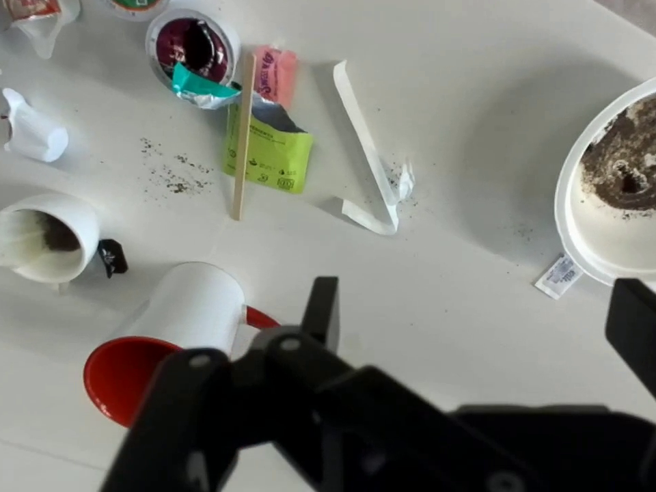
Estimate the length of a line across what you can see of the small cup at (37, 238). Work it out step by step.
Real size ≈ 6.5 cm
Endpoints: (22, 276), (57, 193)
Apparent size = √((57 − 22)² + (276 − 193)²) = 90 px
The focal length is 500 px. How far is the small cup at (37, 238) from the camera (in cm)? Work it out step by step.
Depth = focal length × real size / apparent size = 500 × 6.5 / 90 = 36.1 cm
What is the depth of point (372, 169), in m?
0.371
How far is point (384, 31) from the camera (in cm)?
32.7
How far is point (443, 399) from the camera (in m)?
0.482
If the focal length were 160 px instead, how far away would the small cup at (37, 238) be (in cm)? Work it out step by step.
Depth = focal length × real size / apparent size = 160 × 6.5 / 90 = 11.6 cm
